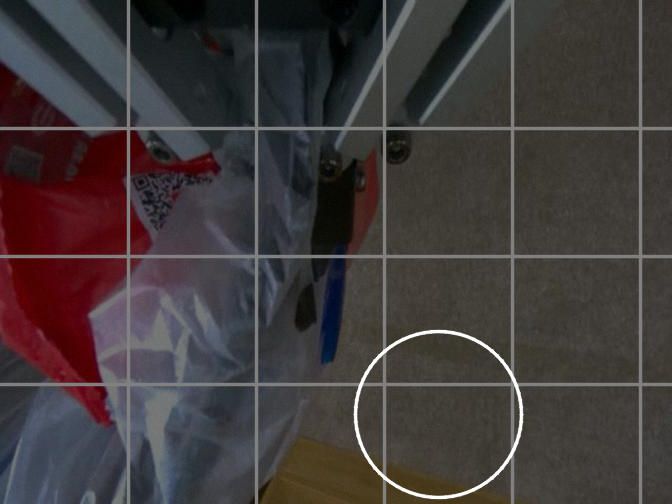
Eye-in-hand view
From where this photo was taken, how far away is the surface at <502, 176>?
0.410 m.
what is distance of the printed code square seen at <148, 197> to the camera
0.141 m.
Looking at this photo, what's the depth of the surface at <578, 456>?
0.489 m.
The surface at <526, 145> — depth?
0.387 m.
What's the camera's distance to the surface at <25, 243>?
0.119 m.
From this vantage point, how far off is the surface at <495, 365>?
0.503 m.
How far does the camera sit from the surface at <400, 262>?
0.514 m.
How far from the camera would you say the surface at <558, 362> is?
0.459 m.
